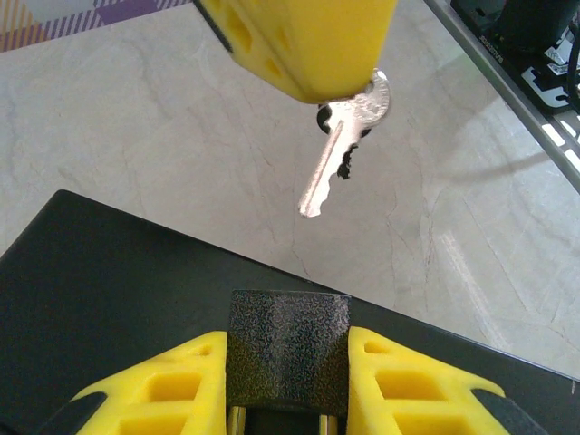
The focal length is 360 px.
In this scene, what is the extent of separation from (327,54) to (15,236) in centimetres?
38.4

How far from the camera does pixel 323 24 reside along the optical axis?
68 millimetres

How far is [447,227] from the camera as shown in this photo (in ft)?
0.98

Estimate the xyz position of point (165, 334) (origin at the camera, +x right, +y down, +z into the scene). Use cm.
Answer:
(-3.5, 3.4, 10.5)

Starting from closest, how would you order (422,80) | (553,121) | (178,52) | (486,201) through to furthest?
(486,201) < (553,121) < (422,80) < (178,52)

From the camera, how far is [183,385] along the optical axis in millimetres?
70

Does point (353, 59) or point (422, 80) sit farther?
point (422, 80)

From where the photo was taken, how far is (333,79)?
75 millimetres

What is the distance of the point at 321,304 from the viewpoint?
88 mm

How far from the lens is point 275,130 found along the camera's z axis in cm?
36.7

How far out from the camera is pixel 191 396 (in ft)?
0.23

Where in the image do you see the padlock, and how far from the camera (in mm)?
(288, 349), 84 mm

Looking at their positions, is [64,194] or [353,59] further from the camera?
[64,194]

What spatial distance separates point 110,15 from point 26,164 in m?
0.26

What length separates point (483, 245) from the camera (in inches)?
11.32

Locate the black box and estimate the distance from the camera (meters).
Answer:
(99, 300), 0.112 meters

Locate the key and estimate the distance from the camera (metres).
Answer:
(341, 159), 0.078 metres

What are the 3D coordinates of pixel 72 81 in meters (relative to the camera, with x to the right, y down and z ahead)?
(-0.265, -0.172, 0.441)

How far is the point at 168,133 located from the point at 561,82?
1.322 ft

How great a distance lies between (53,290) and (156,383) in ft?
0.23
